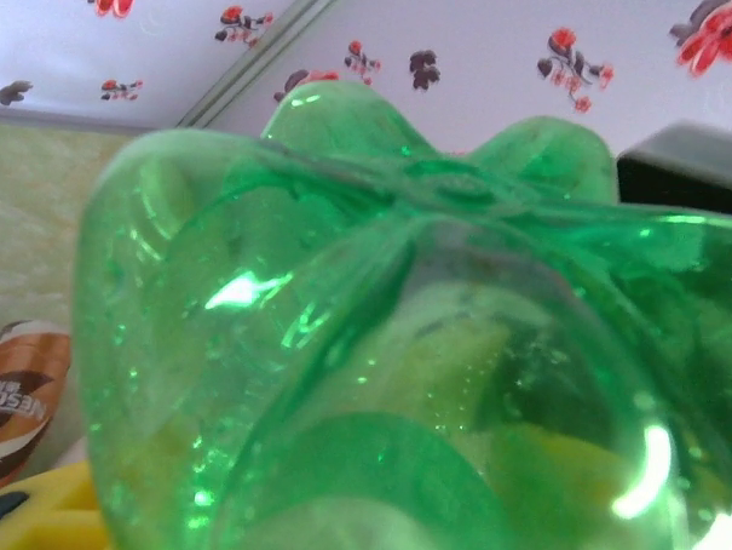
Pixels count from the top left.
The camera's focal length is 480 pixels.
| camera range to the brown-labelled bottle at (13, 396) | 34.1 centimeters |
| dist the brown-labelled bottle at (13, 396) to point (652, 86) | 77.5 centimeters |
| line length point (38, 281) to point (680, 66) | 79.6 centimeters |
| proximity winner point (38, 281) vs point (71, 148) | Point (38, 281) |
| spatial distance point (217, 93) to point (71, 148) | 27.2 centimeters |
| Euclidean distance point (55, 35) to point (362, 79) | 41.1 centimeters |
